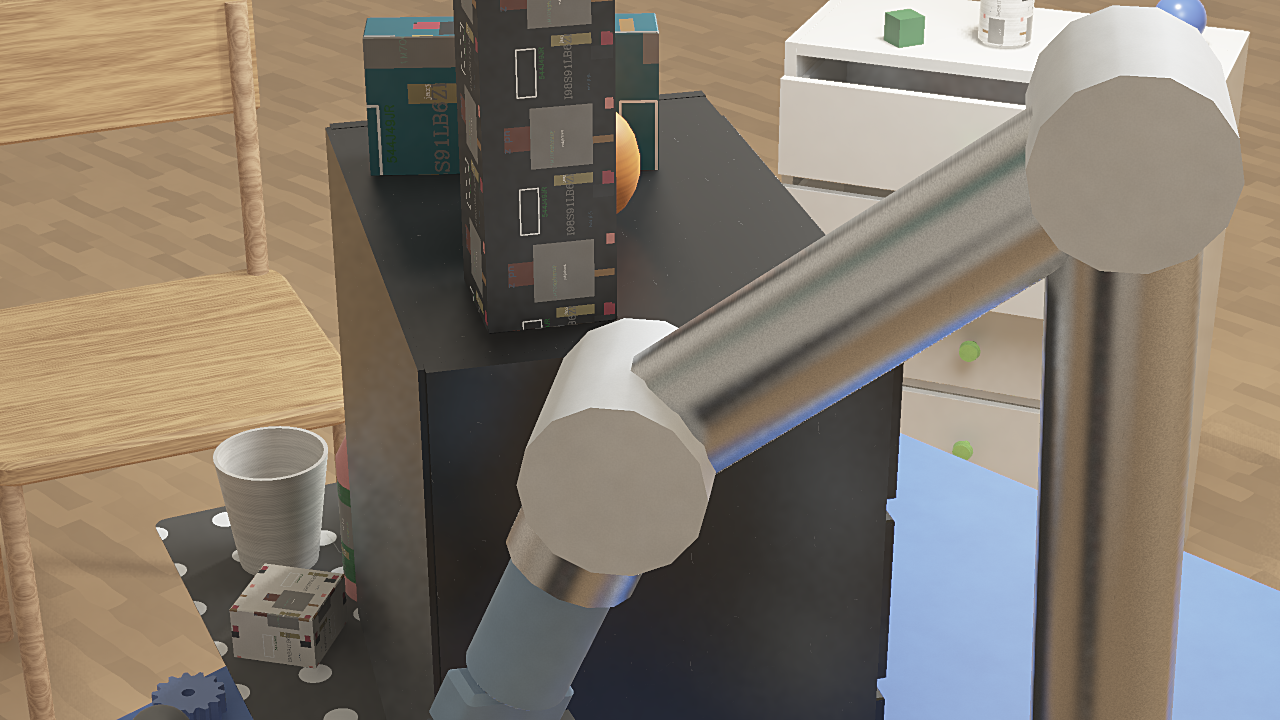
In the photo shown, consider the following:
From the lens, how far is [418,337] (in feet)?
3.777

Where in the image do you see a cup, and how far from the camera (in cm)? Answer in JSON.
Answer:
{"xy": [274, 504], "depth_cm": 159.8}

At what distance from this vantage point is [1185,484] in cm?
96.4

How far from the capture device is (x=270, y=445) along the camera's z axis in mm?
1660

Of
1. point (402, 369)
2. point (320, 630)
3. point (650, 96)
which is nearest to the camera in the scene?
point (402, 369)

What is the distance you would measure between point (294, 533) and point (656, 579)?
491 mm

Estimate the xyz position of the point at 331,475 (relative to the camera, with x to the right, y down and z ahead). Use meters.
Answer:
(-0.461, 0.172, 3.340)

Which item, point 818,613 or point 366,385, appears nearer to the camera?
point 818,613

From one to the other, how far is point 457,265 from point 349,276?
173 mm

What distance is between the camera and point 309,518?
1.622m

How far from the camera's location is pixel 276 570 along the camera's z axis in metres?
1.569

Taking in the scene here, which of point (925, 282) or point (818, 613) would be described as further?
point (818, 613)

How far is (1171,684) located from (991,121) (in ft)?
5.662

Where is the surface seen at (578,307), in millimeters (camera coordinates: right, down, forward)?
(-32, -27, 1160)

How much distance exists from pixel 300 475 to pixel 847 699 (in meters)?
0.497

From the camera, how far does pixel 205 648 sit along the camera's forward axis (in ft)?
9.592

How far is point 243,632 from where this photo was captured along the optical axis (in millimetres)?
1531

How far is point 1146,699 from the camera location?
993mm
